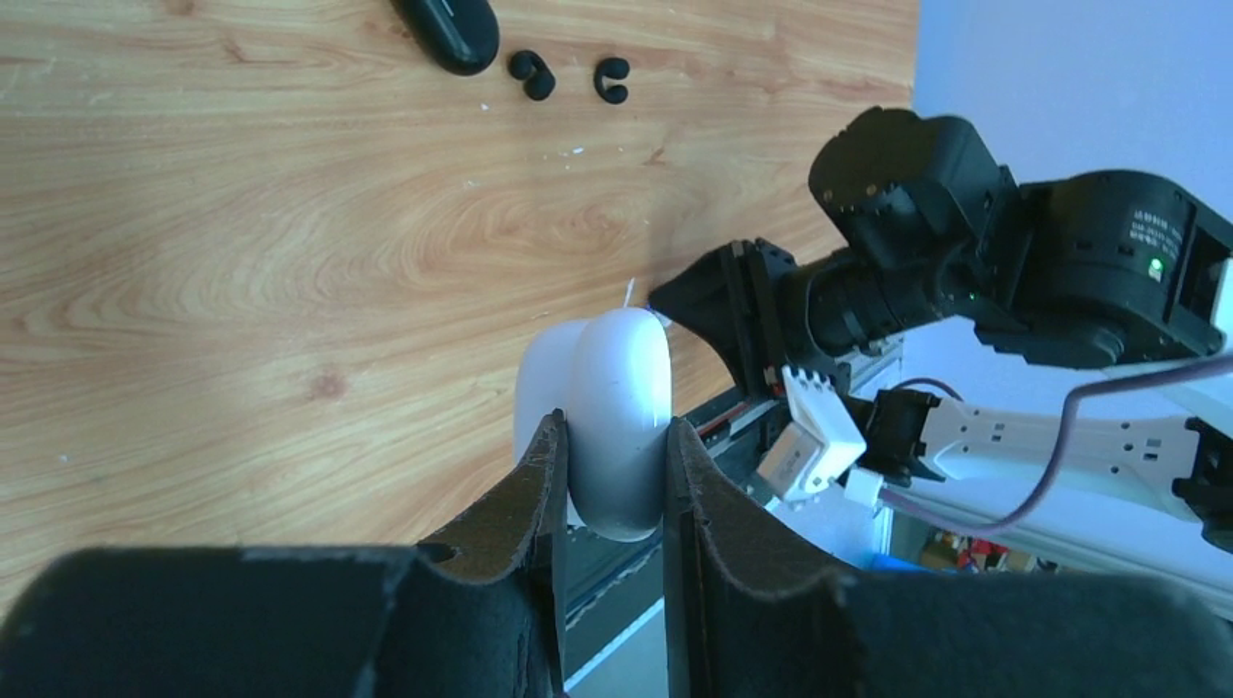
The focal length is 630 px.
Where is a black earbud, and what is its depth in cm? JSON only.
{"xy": [614, 66], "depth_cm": 37.6}
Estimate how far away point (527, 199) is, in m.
0.359
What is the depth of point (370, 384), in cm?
30.7
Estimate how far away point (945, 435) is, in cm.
56.0
